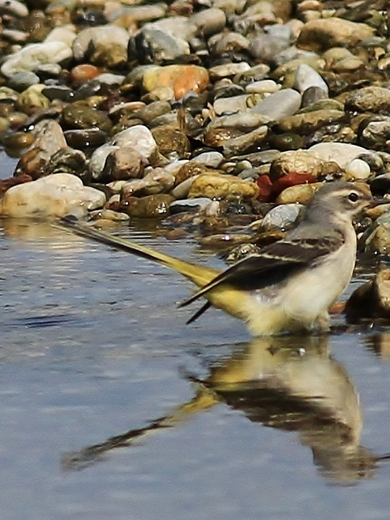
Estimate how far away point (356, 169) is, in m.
13.680
